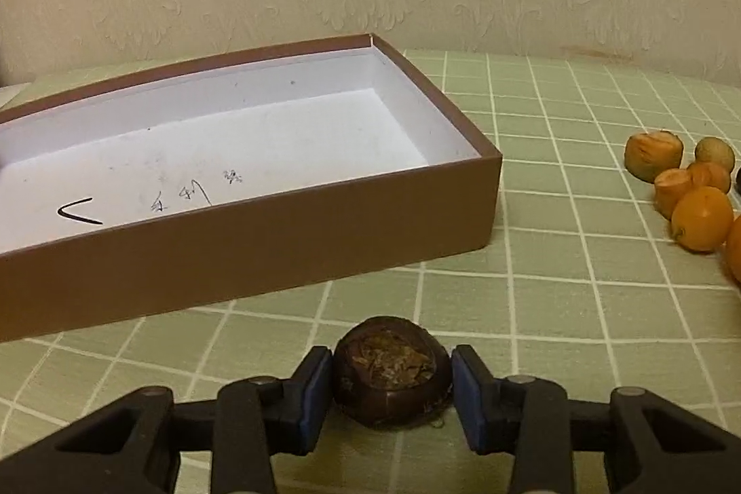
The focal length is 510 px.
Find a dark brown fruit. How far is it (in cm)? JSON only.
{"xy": [389, 369], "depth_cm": 14.2}
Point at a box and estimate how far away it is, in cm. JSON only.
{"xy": [212, 180], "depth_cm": 27.6}
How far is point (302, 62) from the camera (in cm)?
35.5
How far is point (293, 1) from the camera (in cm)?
46.7
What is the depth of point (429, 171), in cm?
19.3
